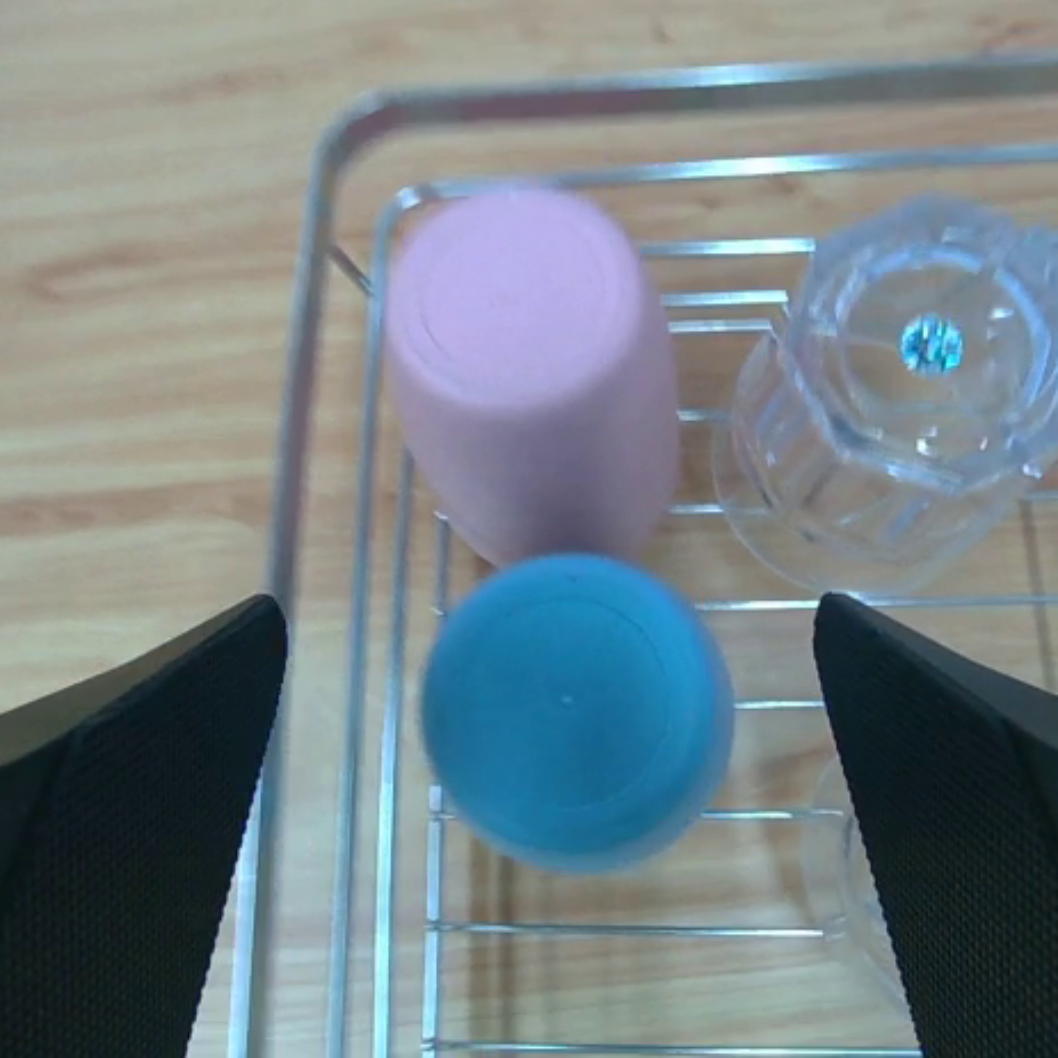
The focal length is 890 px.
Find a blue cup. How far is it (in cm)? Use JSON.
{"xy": [579, 698], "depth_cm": 15.5}
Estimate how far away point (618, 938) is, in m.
0.27
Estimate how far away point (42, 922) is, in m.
0.08
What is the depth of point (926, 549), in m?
0.22
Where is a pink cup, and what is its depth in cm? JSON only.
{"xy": [529, 355], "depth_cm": 17.0}
